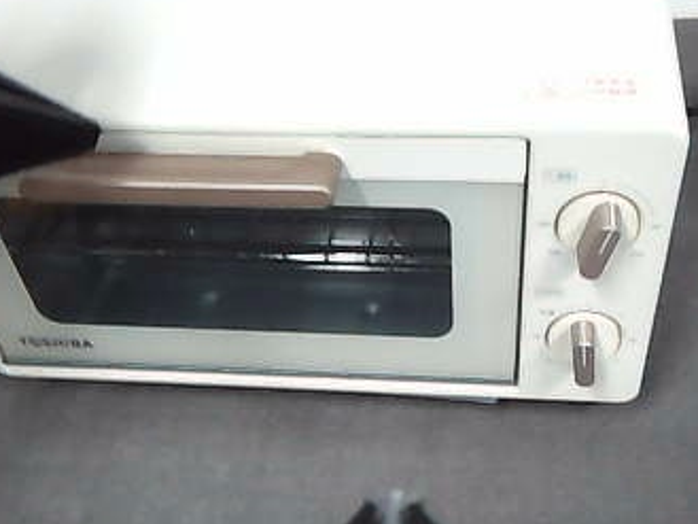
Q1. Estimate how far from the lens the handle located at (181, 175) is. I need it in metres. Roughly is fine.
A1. 0.41 meters

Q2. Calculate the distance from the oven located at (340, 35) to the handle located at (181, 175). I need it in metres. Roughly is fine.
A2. 0.11 meters

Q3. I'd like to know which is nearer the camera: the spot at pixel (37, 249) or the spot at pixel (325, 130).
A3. the spot at pixel (325, 130)

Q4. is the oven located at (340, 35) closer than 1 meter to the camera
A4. yes

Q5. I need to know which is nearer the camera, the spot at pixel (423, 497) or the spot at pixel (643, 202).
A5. the spot at pixel (643, 202)

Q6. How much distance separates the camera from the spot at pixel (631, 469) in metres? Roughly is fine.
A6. 0.50 meters

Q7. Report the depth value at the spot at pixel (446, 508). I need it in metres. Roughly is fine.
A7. 0.49 meters

